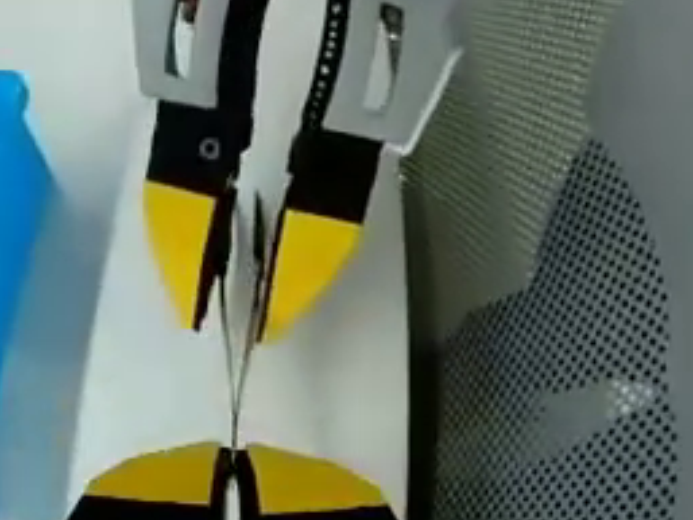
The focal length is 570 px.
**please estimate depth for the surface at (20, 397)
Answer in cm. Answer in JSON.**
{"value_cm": 17.3}

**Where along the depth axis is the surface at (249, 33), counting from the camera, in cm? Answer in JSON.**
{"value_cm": 13.6}

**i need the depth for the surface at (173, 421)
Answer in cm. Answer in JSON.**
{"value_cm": 17.9}

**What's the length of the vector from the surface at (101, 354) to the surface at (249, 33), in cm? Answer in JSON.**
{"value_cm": 12.1}

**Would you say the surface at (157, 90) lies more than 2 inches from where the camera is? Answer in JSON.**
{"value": true}

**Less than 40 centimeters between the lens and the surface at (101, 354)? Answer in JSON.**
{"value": true}

